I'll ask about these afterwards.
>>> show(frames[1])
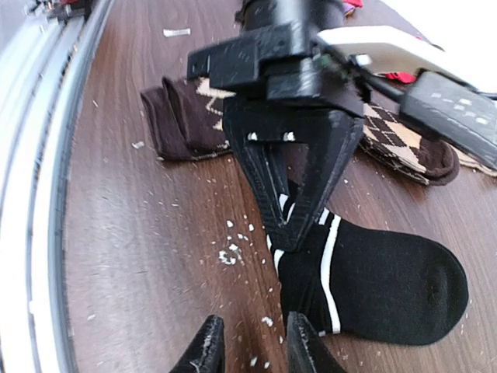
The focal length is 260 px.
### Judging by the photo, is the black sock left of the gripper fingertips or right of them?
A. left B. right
B

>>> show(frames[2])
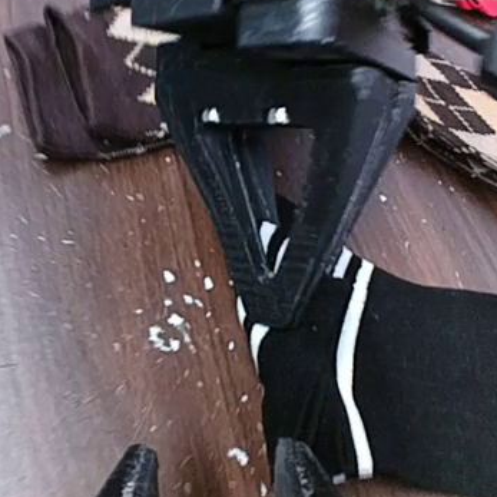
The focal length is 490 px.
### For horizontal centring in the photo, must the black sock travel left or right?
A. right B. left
B

